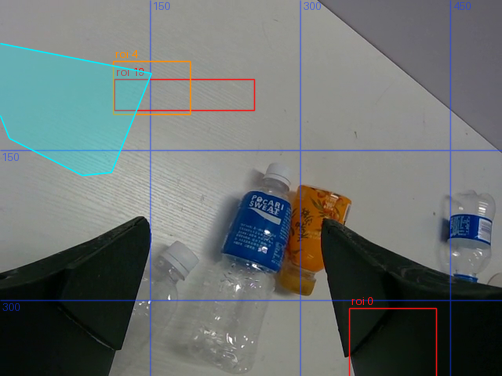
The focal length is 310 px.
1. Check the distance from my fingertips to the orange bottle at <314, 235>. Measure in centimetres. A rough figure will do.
That's about 19 centimetres.
